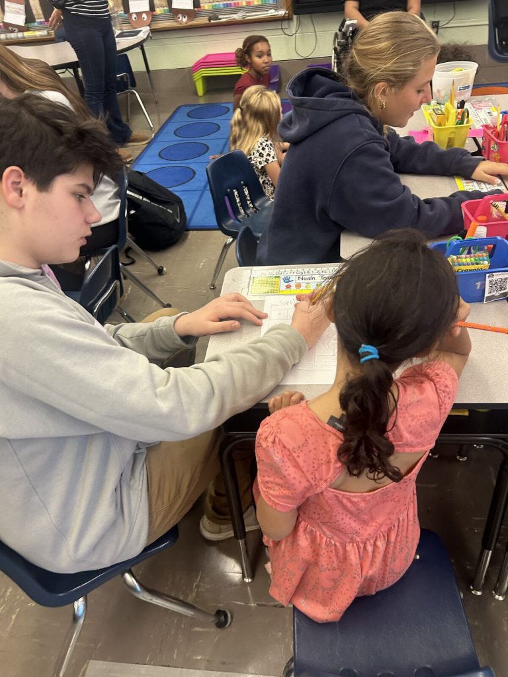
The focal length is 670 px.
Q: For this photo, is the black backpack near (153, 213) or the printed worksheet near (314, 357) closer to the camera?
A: the printed worksheet
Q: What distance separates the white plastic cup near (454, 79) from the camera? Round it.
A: 250 centimeters
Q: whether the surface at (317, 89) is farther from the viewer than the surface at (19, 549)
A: yes
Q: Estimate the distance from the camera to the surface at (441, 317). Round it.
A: 130 centimeters
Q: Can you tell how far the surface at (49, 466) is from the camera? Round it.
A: 148 centimeters
